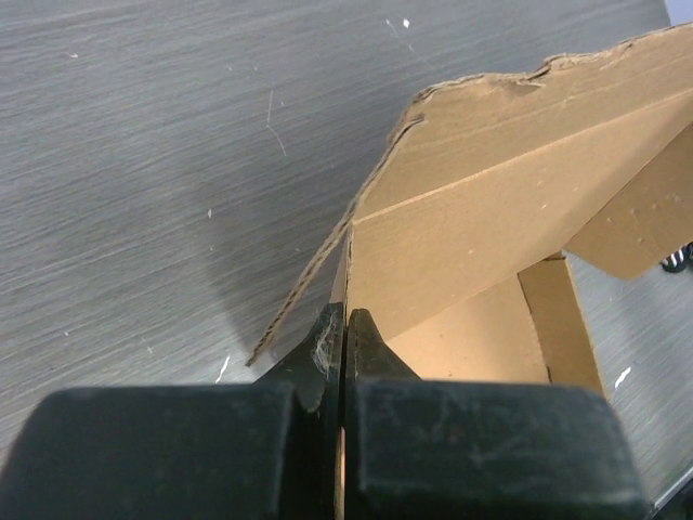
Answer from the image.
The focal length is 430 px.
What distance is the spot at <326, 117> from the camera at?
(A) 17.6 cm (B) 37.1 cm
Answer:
(B) 37.1 cm
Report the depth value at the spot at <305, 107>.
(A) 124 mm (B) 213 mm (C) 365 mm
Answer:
(C) 365 mm
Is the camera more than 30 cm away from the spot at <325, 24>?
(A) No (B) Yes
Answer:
(B) Yes
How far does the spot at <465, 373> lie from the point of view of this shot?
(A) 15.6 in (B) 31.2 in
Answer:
(A) 15.6 in
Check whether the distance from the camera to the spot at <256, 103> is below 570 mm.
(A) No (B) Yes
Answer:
(B) Yes
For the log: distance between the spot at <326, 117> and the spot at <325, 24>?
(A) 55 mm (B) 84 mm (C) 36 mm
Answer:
(B) 84 mm
